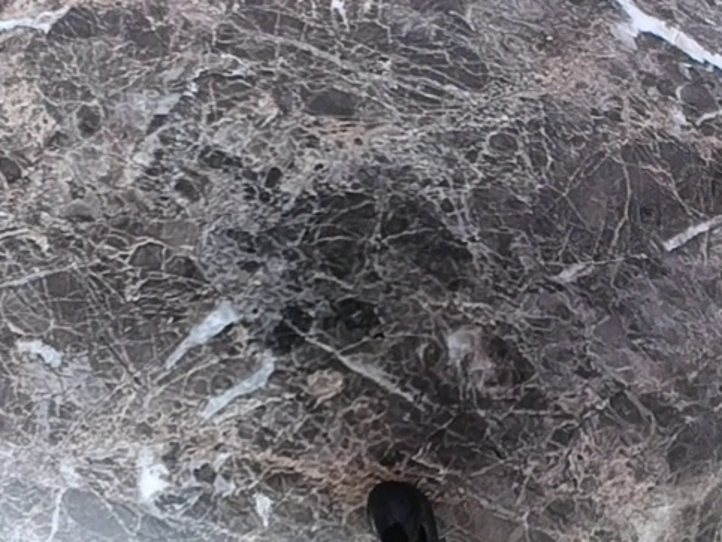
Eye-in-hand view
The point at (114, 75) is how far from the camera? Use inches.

Its depth is about 5.2 in.

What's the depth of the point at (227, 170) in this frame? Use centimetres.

It's 13.0 cm away.

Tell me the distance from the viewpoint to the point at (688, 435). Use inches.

Roughly 5.1 in.

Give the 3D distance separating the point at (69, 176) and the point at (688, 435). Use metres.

0.198 m or so.

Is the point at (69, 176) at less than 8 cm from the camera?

No

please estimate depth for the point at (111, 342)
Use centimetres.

Around 12.3 cm.

